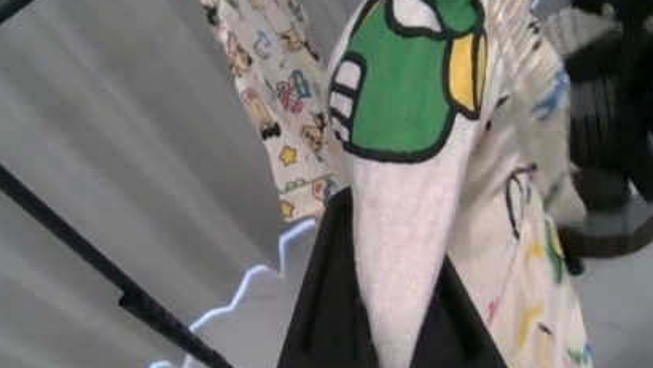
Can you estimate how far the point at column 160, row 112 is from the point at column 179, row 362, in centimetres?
About 77.5 centimetres

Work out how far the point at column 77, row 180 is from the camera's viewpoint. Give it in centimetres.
About 124.2 centimetres

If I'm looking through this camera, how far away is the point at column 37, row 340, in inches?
About 50.8 inches

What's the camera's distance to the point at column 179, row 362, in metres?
About 1.557 metres

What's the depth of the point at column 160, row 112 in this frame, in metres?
About 1.308 metres

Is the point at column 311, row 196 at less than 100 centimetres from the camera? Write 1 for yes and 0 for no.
1

